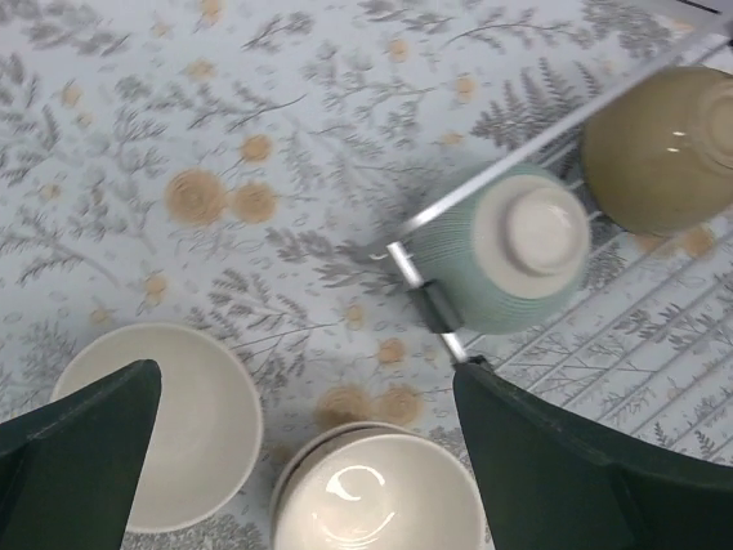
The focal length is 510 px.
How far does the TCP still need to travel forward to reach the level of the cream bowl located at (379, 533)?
1.6 cm

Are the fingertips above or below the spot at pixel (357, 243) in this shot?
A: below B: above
A

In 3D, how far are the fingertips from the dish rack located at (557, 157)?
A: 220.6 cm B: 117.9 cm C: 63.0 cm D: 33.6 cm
D

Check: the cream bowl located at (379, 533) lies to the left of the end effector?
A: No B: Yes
A

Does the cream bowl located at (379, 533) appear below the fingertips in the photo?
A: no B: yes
B

